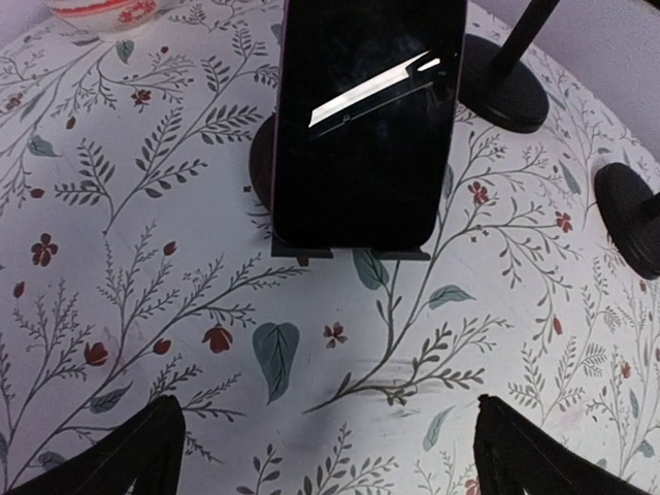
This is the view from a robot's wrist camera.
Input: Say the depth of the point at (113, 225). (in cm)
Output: 14.7 cm.
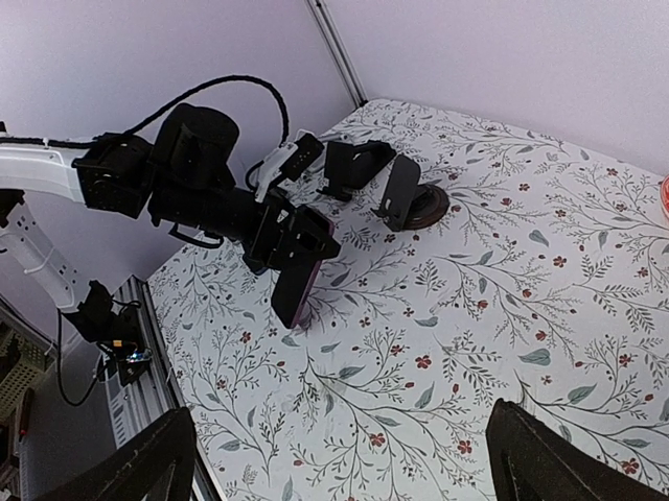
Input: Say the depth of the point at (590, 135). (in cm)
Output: 44.8 cm.
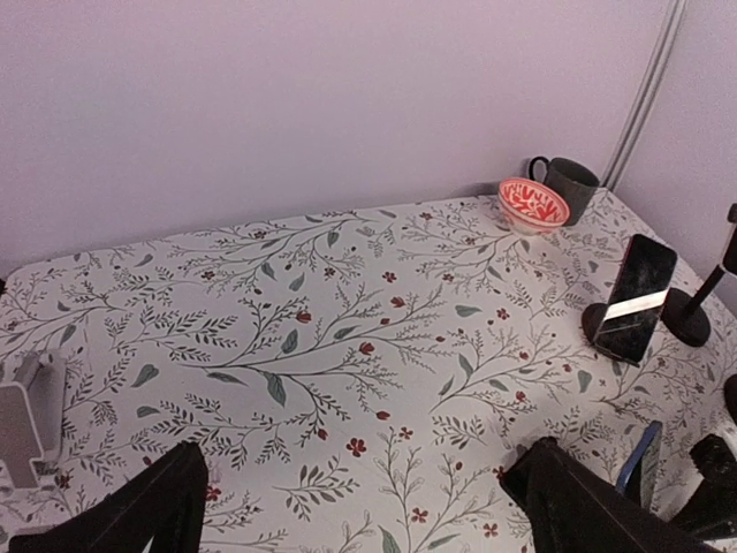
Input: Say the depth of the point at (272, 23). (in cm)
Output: 35.4 cm.
